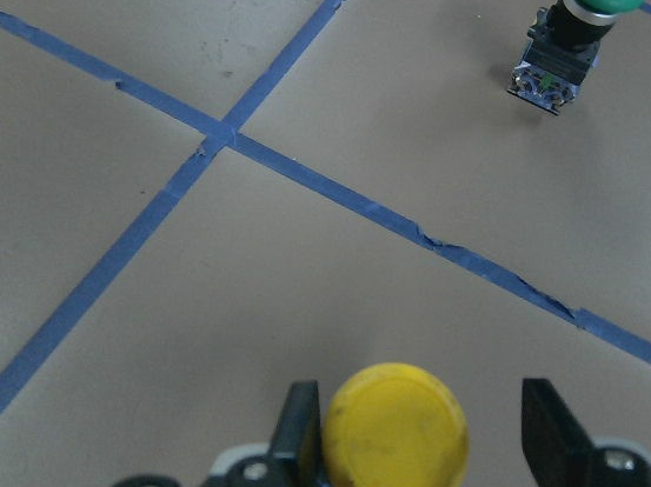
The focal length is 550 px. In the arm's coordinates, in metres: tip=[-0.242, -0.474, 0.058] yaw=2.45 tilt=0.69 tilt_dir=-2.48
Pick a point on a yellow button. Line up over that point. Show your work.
Yellow button: pixel (393, 432)
Spot straight below the gripper: (419, 408)
Offset right in the image ~ -0.012 m
Offset up in the image ~ -0.010 m
Image right, in the arm's axes = (cos(yaw), sin(yaw)) = (cos(2.45), sin(2.45)) = (-0.770, 0.638)
Image up, in the arm's axes = (-sin(yaw), cos(yaw)) = (-0.638, -0.770)
Move = offset right * image right + offset up * image up = -0.012 * (-0.770, 0.638) + (-0.010) * (-0.638, -0.770) = (0.016, 0.000) m
New position = tip + move = (-0.242, -0.474) + (0.016, 0.000) = (-0.226, -0.474) m
Distance to move = sqrt(0.016**2 + 0.000**2) = 0.016 m
Lined up before moving (within 0.02 m)? 0.016 < 0.02, so yes
